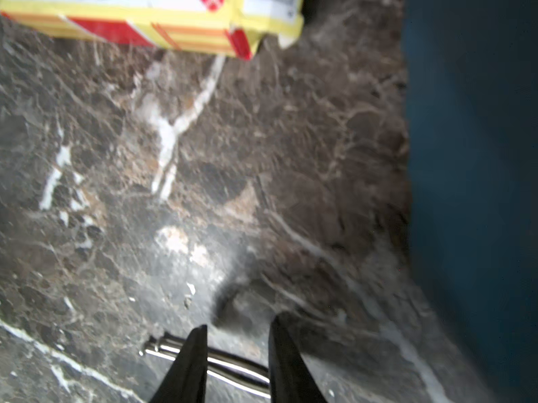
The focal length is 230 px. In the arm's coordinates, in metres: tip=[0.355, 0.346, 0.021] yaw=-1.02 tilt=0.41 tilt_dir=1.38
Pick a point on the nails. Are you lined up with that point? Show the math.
Nails: pixel (230, 366)
Where the gripper would land: (240, 325)
Offset right in the picture ≈ -0.005 m
Offset up in the picture ≈ -0.022 m
Picture right, in the arm's axes = (cos(yaw), sin(yaw)) = (cos(-1.02), sin(-1.02)) = (0.523, -0.852)
Picture up, in the arm's axes = (-sin(yaw), cos(yaw)) = (0.852, 0.523)
Move = offset right × picture right + offset up × picture up = -0.005 × (0.523, -0.852) + (-0.022) × (0.852, 0.523) = (-0.021, -0.007) m
Goal = tip + move = (0.355, 0.346) + (-0.021, -0.007) = (0.334, 0.339) m
Length of the move = √((-0.021)² + (-0.007)²) = 0.022 m
Lined up (within 0.02 m)? 0.022 ≥ 0.02, so no
